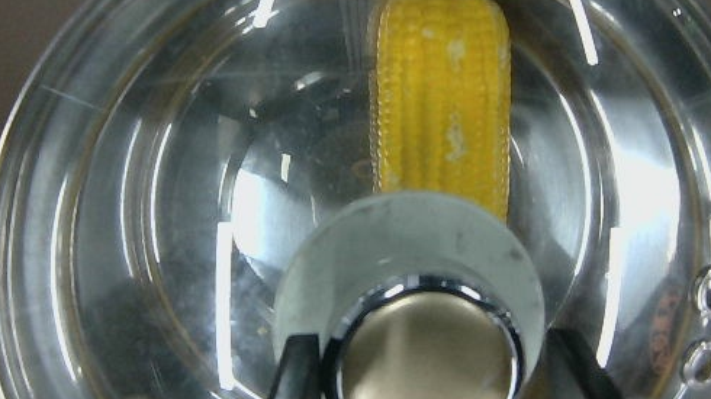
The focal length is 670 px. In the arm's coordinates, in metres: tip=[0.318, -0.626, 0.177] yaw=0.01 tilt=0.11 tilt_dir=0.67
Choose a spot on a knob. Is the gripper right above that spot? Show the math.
Knob: pixel (421, 386)
Spot straight below the gripper: (434, 366)
Gap right in the picture ~ -0.004 m
Gap up in the picture ~ 0.000 m
Picture right, in the arm's axes = (cos(yaw), sin(yaw)) = (cos(0.01), sin(0.01)) = (1.000, 0.010)
Picture up, in the arm's axes = (-sin(yaw), cos(yaw)) = (-0.010, 1.000)
Move = gap right * picture right + gap up * picture up = -0.004 * (1.000, 0.010) + 0.000 * (-0.010, 1.000) = (-0.004, 0.000) m
Goal = tip + move = (0.318, -0.626) + (-0.004, 0.000) = (0.314, -0.626) m
Distance to move = sqrt((-0.004)**2 + 0.000**2) = 0.004 m
Lined up (within 0.02 m)? 0.004 < 0.02, so yes
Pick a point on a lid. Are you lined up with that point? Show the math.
Lid: pixel (135, 211)
Spot straight below the gripper: (434, 366)
Gap right in the picture ~ -0.091 m
Gap up in the picture ~ 0.026 m
Picture right, in the arm's axes = (cos(yaw), sin(yaw)) = (cos(0.01), sin(0.01)) = (1.000, 0.010)
Picture up, in the arm's axes = (-sin(yaw), cos(yaw)) = (-0.010, 1.000)
Move = gap right * picture right + gap up * picture up = -0.091 * (1.000, 0.010) + 0.026 * (-0.010, 1.000) = (-0.091, 0.025) m
Goal = tip + move = (0.318, -0.626) + (-0.091, 0.025) = (0.227, -0.601) m
Distance to move = sqrt((-0.091)**2 + 0.025**2) = 0.094 m
Lined up (within 0.02 m)? 0.094 >= 0.02, so no
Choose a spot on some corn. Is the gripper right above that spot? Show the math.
Corn: pixel (444, 108)
Spot straight below the gripper: (434, 366)
Gap right in the picture ~ 0.018 m
Gap up in the picture ~ 0.059 m
Picture right, in the arm's axes = (cos(yaw), sin(yaw)) = (cos(0.01), sin(0.01)) = (1.000, 0.010)
Picture up, in the arm's axes = (-sin(yaw), cos(yaw)) = (-0.010, 1.000)
Move = gap right * picture right + gap up * picture up = 0.018 * (1.000, 0.010) + 0.059 * (-0.010, 1.000) = (0.017, 0.059) m
Goal = tip + move = (0.318, -0.626) + (0.017, 0.059) = (0.335, -0.567) m
Distance to move = sqrt(0.017**2 + 0.059**2) = 0.061 m
Lined up (within 0.02 m)? 0.061 >= 0.02, so no
